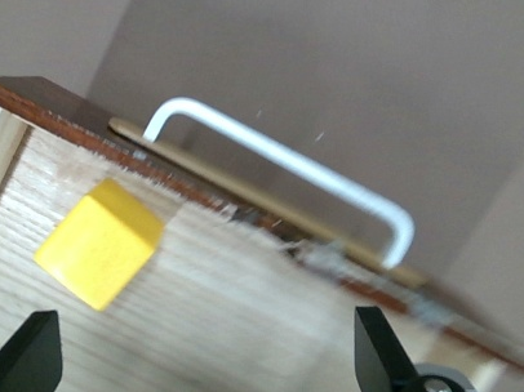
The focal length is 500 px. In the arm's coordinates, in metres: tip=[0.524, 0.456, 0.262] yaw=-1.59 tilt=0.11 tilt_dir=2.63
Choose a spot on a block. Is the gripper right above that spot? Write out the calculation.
Block: pixel (98, 243)
Going straight down, the gripper lands at: (227, 214)
Error right in the picture ≈ -0.073 m
Error up in the picture ≈ -0.022 m
Picture right, in the arm's axes = (cos(yaw), sin(yaw)) = (cos(-1.59), sin(-1.59)) = (-0.019, -1.000)
Picture up, in the arm's axes = (-sin(yaw), cos(yaw)) = (1.000, -0.019)
Move = error right × picture right + error up × picture up = -0.073 × (-0.019, -1.000) + (-0.022) × (1.000, -0.019) = (-0.021, 0.073) m
New position = tip + move = (0.524, 0.456) + (-0.021, 0.073) = (0.503, 0.529) m
Distance to move = √((-0.021)² + 0.073²) = 0.076 m
Lined up (within 0.02 m)? 0.076 ≥ 0.02, so no
